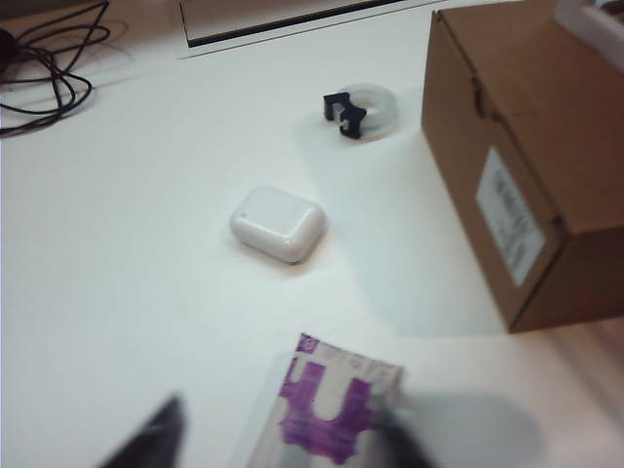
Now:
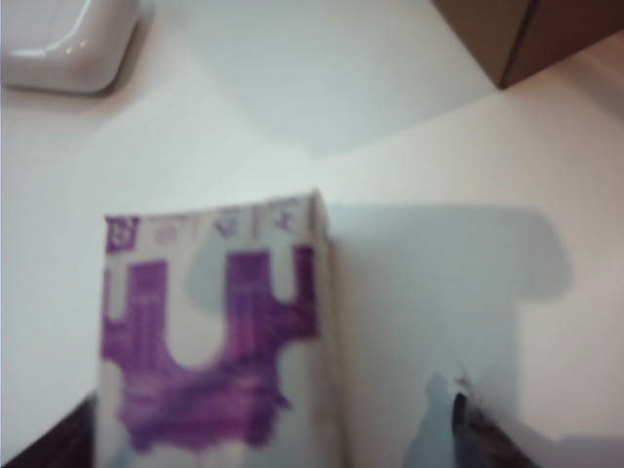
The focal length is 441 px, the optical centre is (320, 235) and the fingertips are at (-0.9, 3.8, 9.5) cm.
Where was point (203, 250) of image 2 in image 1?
[342, 371]
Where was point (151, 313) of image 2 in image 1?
[311, 387]
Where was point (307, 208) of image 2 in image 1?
[396, 373]
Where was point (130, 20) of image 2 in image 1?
[318, 232]
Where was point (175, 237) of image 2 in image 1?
[332, 357]
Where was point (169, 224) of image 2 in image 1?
[331, 350]
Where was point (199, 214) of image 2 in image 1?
[345, 352]
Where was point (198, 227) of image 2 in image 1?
[343, 358]
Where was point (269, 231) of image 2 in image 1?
[374, 372]
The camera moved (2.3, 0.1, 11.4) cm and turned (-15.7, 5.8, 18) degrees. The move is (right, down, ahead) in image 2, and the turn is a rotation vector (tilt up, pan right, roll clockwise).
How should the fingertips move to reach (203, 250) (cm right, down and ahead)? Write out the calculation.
Match in image 1: (342, 371)
Lens distortion: small
Without the rotation = (342, 371) rotated by (15.7, -5.8, -18) degrees = (318, 242)
Parallax in x = 318 - 203 = 115 px
Pixels from centre = 318 - 320 = -2 px
Depth = (focal length × move right - pixels from centre × move ahead) / parallax = (441 × 2.3 - (-2) × 11.4) / 115 = (1014.3 - (-22.8)) / 115 = 1037.1 / 115 = 9.0 cm
Right of the camera = (x - centre x) × depth / focal length = (203 - 320) × 9.0 / 441 = -2.4 cm
Down from the camera = (y - centre y) × depth / focal length = (250 - 235) × 9.0 / 441 = 0.3 cm
From the fingertips = (right, down, depth) - fingertips = (-2.4, 0.3, 9.0) - (-0.9, 3.8, 9.5) = (-1.5, -3.5, -0.5) cm
If I closed now, would that point be between the fingertips? no
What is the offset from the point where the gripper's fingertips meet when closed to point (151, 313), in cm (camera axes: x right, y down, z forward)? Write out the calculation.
Match in image 1: (311, 387)
Lens distortion: small
Without the rotation = (311, 387) rotated by (15.7, -5.8, -18) degrees = (295, 265)
Parallax in x = 295 - 151 = 144 px
Pixels from centre = 295 - 320 = -25 px
Depth = (focal length × move right - pixels from centre × move ahead) / parallax = (441 × 2.3 - (-25) × 11.4) / 144 = (1014.3 - (-285)) / 144 = 1299.3 / 144 = 9.0 cm
Right of the camera = (x - centre x) × depth / focal length = (151 - 320) × 9.0 / 441 = -3.4 cm
Down from the camera = (y - centre y) × depth / focal length = (313 - 235) × 9.0 / 441 = 1.6 cm
From the fingertips = (right, down, depth) - fingertips = (-3.4, 1.6, 9.0) - (-0.9, 3.8, 9.5) = (-2.5, -2.2, -0.5) cm
If I closed now, would that point be between the fingertips? no
